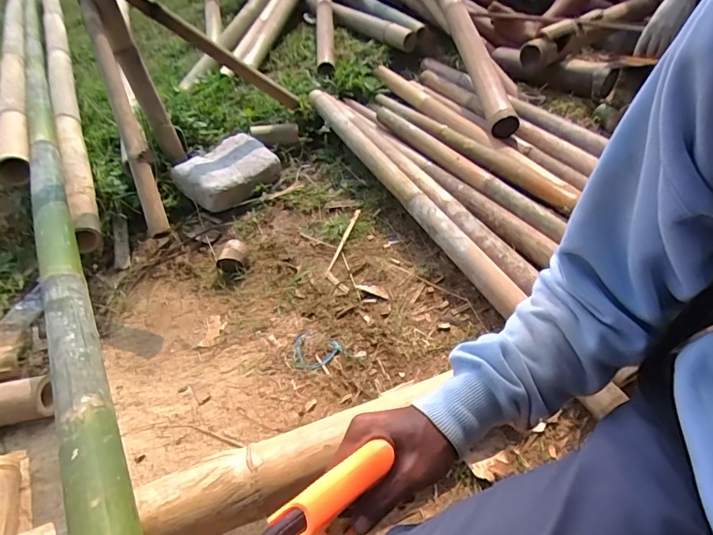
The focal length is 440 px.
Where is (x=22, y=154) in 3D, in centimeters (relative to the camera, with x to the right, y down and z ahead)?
(-84.2, -28.6, 110.4)

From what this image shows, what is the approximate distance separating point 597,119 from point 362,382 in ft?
3.528

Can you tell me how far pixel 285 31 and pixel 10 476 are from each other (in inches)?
65.87

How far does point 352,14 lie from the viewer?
5.786ft

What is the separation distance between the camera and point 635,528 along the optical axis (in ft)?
0.847

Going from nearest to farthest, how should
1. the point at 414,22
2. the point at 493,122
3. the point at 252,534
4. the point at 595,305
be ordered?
the point at 595,305 < the point at 252,534 < the point at 493,122 < the point at 414,22

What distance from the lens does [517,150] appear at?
115.7 centimetres

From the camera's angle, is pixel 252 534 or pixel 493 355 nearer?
pixel 493 355

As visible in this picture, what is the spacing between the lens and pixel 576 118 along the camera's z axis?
4.465 feet

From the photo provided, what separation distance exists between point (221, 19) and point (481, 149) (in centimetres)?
176.9

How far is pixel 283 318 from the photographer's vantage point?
35.84 inches

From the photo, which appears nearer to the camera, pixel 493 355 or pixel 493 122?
pixel 493 355

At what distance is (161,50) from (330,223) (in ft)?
4.326

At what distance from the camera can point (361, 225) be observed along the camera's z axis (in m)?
1.095

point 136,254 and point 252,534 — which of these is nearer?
point 252,534

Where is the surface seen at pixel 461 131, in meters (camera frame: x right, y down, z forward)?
(0.294, -0.381, 1.228)

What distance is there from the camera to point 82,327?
2.049ft

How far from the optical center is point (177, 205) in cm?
113.2

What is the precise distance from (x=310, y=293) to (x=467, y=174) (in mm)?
480

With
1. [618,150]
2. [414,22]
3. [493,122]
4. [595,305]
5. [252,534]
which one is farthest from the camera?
[414,22]

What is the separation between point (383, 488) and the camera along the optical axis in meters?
0.342

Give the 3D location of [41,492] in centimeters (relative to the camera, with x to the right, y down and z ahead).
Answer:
(-49.0, 35.0, 68.1)

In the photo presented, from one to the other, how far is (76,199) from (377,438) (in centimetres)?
99.8
